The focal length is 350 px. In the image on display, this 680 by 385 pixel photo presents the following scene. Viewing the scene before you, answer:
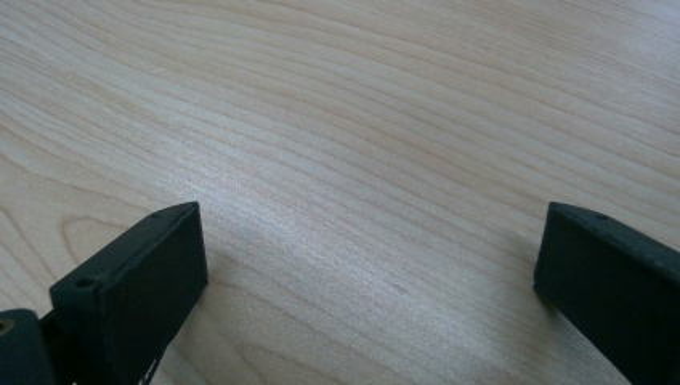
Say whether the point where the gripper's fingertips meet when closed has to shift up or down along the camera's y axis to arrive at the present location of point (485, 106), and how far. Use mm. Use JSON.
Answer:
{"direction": "up", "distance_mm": 37}

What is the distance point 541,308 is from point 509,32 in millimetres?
109

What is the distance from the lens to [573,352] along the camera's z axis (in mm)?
89

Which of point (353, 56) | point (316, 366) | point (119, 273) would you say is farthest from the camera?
point (353, 56)

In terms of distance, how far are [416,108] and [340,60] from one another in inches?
1.42

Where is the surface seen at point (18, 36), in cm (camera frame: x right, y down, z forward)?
(-13.2, -6.4, 14.2)

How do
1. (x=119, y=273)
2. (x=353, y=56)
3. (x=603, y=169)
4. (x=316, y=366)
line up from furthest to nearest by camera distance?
1. (x=353, y=56)
2. (x=603, y=169)
3. (x=316, y=366)
4. (x=119, y=273)

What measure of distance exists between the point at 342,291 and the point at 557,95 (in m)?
0.105

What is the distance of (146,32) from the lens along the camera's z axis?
14.3 cm

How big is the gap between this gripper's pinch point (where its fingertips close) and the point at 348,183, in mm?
11

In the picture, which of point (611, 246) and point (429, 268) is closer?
point (611, 246)

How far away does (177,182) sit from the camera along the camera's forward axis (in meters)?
0.112

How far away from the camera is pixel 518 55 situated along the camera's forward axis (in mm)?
136

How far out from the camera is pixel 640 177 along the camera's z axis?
0.366ft

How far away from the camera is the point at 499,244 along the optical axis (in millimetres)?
102

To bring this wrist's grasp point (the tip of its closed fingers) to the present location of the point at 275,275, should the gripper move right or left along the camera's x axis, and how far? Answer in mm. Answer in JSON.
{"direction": "left", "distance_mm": 27}

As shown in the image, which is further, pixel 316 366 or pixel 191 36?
pixel 191 36

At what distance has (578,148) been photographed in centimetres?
11.7

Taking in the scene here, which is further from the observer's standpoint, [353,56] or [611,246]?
[353,56]

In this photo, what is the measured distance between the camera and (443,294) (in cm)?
9.6

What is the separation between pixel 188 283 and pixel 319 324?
0.035m

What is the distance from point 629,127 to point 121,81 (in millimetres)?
185

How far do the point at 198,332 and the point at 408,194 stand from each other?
7.1 centimetres

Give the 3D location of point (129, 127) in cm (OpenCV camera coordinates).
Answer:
(-7.4, -2.3, 12.1)

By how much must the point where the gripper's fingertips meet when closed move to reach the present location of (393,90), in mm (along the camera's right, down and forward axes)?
(11, -44, 16)

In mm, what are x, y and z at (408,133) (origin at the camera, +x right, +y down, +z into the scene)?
(24, -20, 119)

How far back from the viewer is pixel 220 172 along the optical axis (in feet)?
0.371
